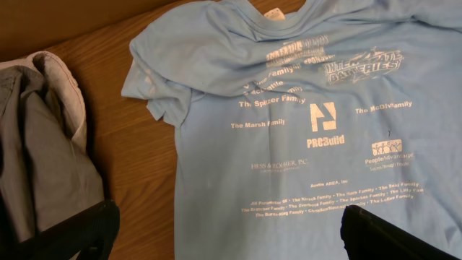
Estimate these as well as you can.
- Which one, up or down in the camera frame, makes the tool point straight at the white tag? Tell me briefly.
- Should be up.
- depth of the light blue T-shirt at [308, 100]
(in mm) Tell me briefly.
- Around 351 mm.
- Along the direction of approach, how far does the white tag lie ahead of the tips? (in mm) Tell me briefly.
- Roughly 319 mm.
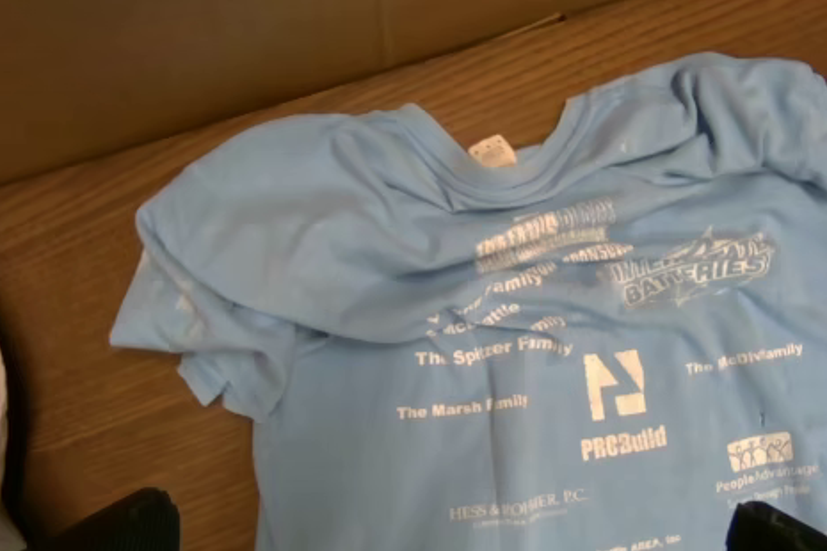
- depth of the light blue T-shirt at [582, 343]
(in mm) Tell me briefly.
- Around 368 mm.
- Along the direction of approach, how far does the white tag lie ahead of the tips? (in mm) Tell me briefly.
- Roughly 307 mm.
